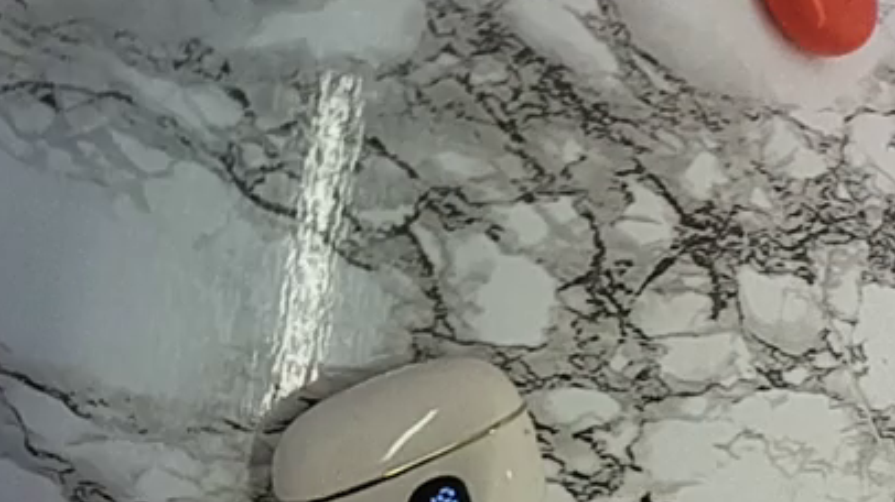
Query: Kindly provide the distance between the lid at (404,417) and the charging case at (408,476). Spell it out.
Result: One centimetre.
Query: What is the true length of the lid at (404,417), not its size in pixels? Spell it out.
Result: Five centimetres.
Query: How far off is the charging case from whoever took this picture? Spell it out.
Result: Thirteen centimetres.
